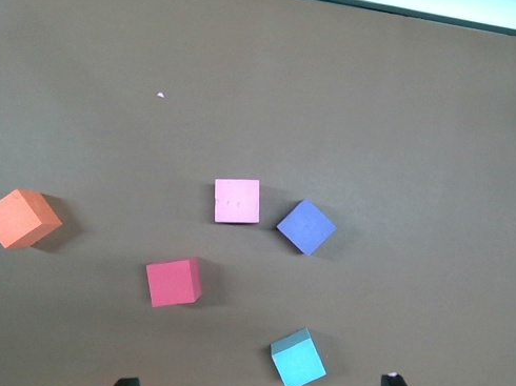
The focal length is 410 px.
If a tool sweeps the blue block near x=305, y=226 leftward in the camera image, does the blue block near x=305, y=226 get closer to the pink block near x=175, y=284? -> yes
If this photo were printed on clear film and viewed from the back, would the pink block near x=175, y=284 be on the left or right of the blue block near x=305, y=226? -> right
Treating the image as a 2D array with row 0 at the bottom, is the pink block near x=175, y=284 in a higher-numbered row than the blue block near x=305, y=226? -> no
